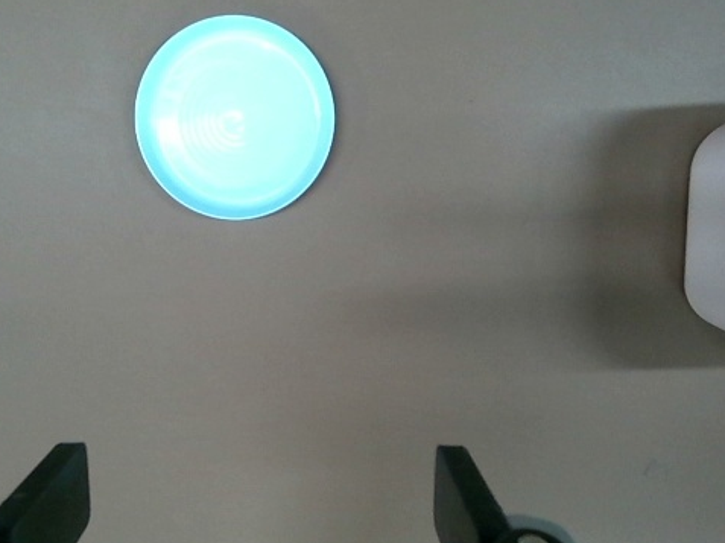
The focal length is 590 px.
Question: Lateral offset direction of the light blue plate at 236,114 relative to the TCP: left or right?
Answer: Left

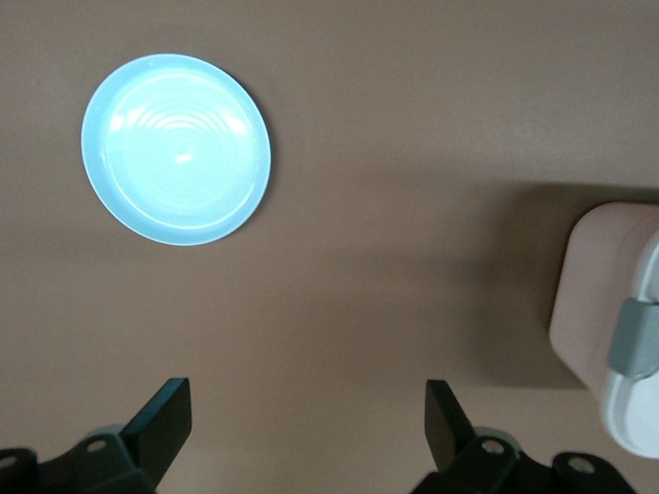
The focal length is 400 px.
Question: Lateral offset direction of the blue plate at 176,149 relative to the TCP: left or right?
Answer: Left

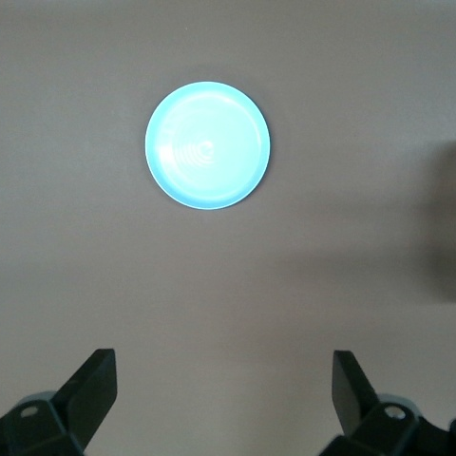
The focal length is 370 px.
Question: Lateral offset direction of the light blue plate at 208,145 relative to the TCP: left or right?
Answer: Left

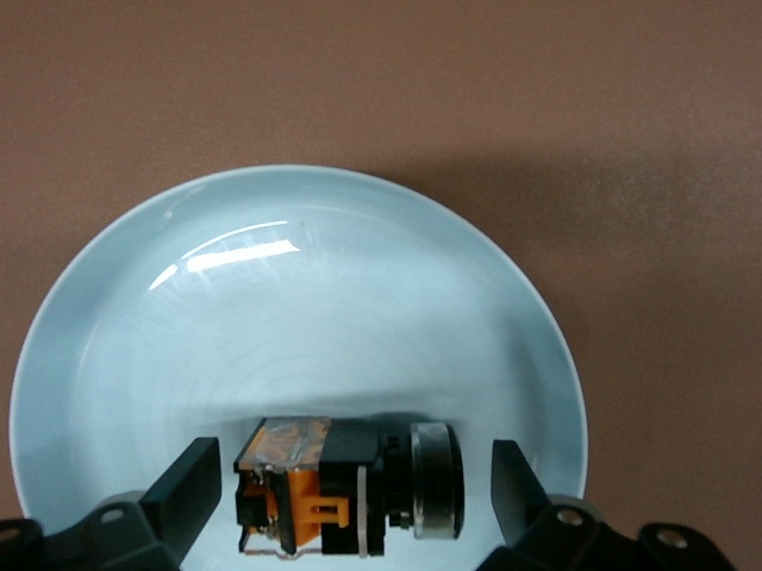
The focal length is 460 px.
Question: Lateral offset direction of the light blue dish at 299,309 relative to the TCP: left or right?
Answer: Left

